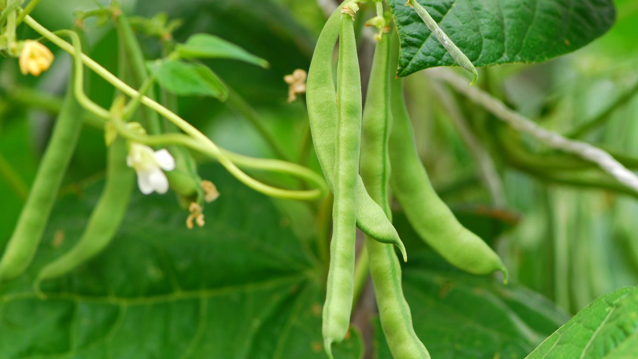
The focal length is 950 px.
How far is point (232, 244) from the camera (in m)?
0.55
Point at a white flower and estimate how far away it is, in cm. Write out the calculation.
Pixel: (150, 167)
Endpoints: (136, 143), (165, 192)
Span in pixels = sqrt((165 - 136)^2 + (192 - 143)^2) = 57 px
Real span ≈ 2.3 cm
Depth = focal length * real span / span in pixels = 950 * 2.3 / 57 = 38.3 cm
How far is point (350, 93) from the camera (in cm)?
35.1
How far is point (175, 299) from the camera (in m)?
0.51
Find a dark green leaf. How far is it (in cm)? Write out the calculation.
Pixel: (216, 50)
Endpoints: (177, 45), (267, 61)
Span in pixels = sqrt((267 - 177)^2 + (61 - 45)^2) = 91 px
Real span ≈ 4.2 cm
Depth = focal length * real span / span in pixels = 950 * 4.2 / 91 = 43.8 cm
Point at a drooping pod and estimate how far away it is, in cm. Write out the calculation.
Pixel: (345, 189)
Endpoints: (330, 355), (345, 8)
Span in pixels = sqrt((345 - 330)^2 + (355 - 8)^2) = 347 px
Real span ≈ 12.5 cm
Depth = focal length * real span / span in pixels = 950 * 12.5 / 347 = 34.2 cm
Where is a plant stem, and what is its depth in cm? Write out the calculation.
Pixel: (164, 112)
Endpoints: (24, 20), (310, 199)
Span in pixels = sqrt((310 - 24)^2 + (199 - 20)^2) = 337 px
Real span ≈ 14.3 cm
Depth = focal length * real span / span in pixels = 950 * 14.3 / 337 = 40.3 cm
